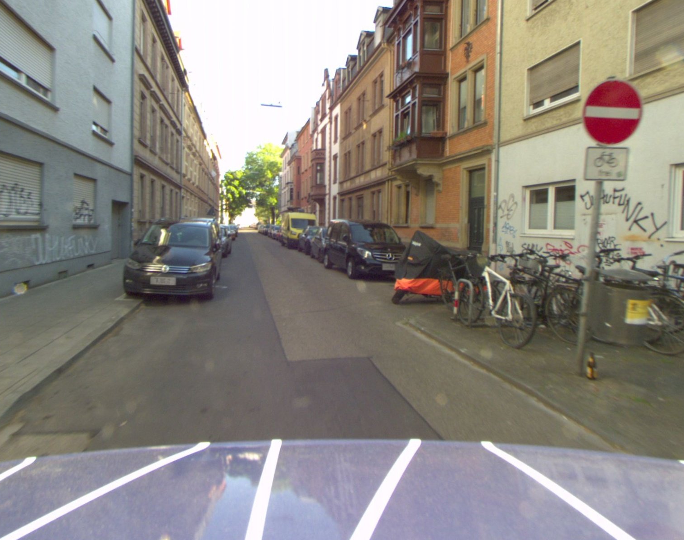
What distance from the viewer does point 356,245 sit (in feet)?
40.8

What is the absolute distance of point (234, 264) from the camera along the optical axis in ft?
53.4

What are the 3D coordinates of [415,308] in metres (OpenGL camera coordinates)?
(1.42, -0.77, -8.94)

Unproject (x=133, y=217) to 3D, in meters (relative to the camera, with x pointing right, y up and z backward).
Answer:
(-8.32, 2.07, -15.04)

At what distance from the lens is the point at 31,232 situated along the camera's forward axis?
7481 mm

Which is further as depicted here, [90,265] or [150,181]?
[150,181]

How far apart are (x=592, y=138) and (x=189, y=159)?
103 ft

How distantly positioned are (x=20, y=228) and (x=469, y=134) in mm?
13369

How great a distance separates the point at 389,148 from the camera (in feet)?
71.0

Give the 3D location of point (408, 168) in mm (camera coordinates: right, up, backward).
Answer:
(2447, 4050, -16486)

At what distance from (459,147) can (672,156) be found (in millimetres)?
7503

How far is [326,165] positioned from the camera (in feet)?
121

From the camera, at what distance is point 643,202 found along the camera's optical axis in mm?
8756

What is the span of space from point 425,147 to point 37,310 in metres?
13.7

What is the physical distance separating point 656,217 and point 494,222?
15.7ft

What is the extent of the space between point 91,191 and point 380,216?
16067 millimetres

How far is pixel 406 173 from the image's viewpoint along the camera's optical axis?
18.2m

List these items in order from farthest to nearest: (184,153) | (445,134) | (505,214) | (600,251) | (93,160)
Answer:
(184,153) > (445,134) > (505,214) > (93,160) > (600,251)

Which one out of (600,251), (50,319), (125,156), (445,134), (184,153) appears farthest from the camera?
(184,153)

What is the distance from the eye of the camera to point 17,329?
17.9 feet

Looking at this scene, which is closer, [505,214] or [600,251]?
[600,251]

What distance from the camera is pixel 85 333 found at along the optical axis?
558 centimetres

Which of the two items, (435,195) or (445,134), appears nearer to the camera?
(445,134)
